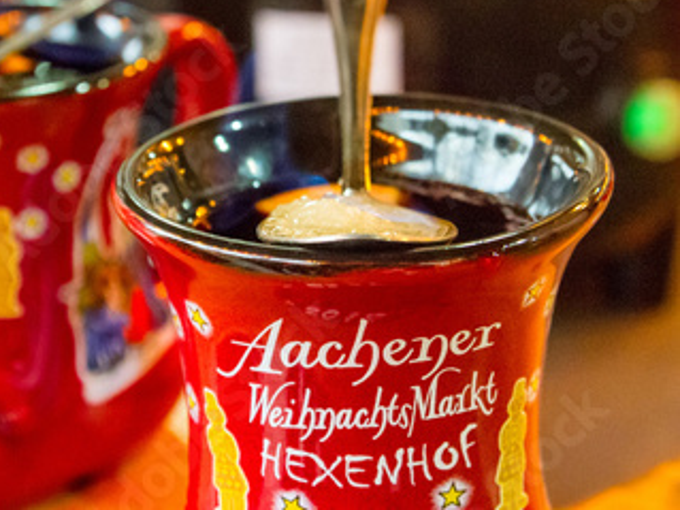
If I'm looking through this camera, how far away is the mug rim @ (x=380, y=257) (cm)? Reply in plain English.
The distance between the lens and the mug rim @ (x=380, y=257) is 29.9 centimeters.
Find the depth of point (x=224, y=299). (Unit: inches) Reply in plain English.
The camera sees point (x=224, y=299) at a depth of 12.5 inches.
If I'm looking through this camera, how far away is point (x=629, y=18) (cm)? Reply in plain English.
Relative to the camera, point (x=629, y=18) sits at a depth of 41.6 centimeters.
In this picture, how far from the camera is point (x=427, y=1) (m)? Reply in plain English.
In camera coordinates, point (x=427, y=1) has a depth of 0.440 meters.
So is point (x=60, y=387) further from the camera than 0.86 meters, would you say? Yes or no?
No.
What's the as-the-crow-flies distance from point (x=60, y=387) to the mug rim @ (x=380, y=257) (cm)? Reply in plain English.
The actual distance between point (x=60, y=387) and the mug rim @ (x=380, y=257) is close to 14.3 centimeters.
